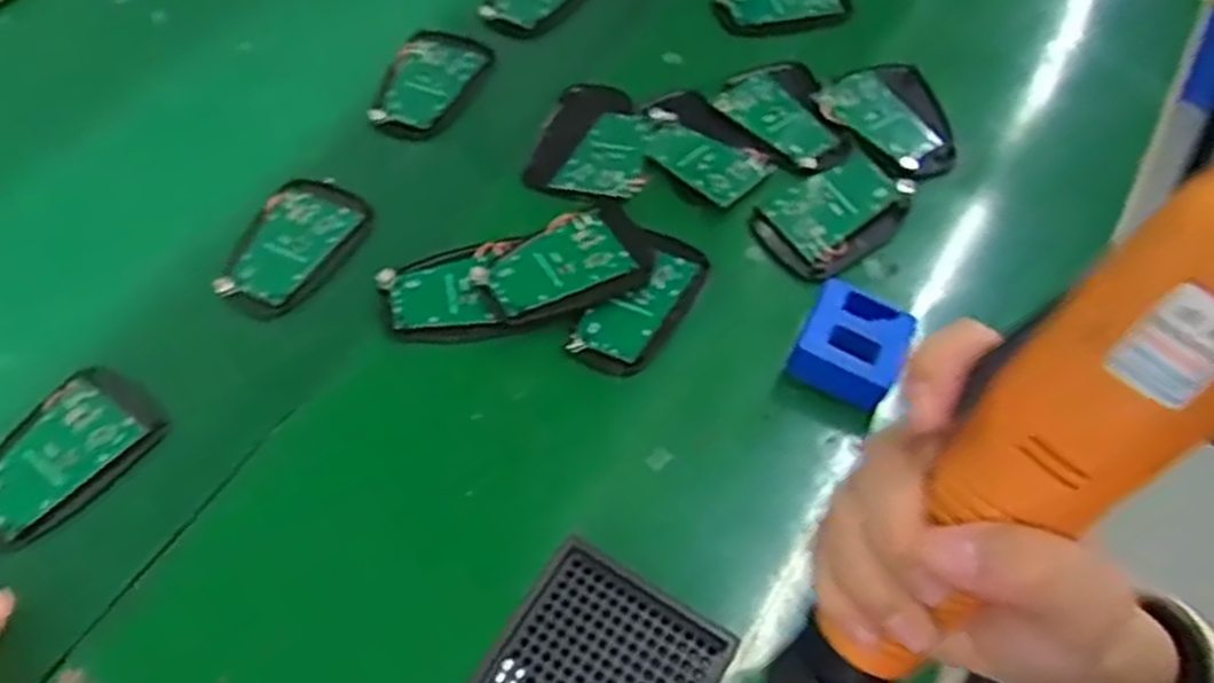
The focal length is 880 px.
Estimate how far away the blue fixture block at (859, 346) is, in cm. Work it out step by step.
Endpoints: (877, 298), (829, 395)
Actual size ≈ 5.8 cm
Size in pixels = √((877 - 829)² + (395 - 298)²) = 108 px
Distance from the camera = focal length × actual size / size in pixels = 880 × 5.8 / 108 = 47.3 cm
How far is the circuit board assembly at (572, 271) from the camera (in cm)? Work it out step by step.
Endpoints: (482, 289), (642, 231)
Actual size ≈ 9.7 cm
Size in pixels = √((642 - 482)² + (289 - 231)²) = 170 px
Distance from the camera = focal length × actual size / size in pixels = 880 × 9.7 / 170 = 50.2 cm
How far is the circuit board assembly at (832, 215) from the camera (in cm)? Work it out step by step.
Endpoints: (781, 264), (912, 180)
Actual size ≈ 9.3 cm
Size in pixels = √((912 - 781)² + (264 - 180)²) = 156 px
Distance from the camera = focal length × actual size / size in pixels = 880 × 9.3 / 156 = 52.5 cm
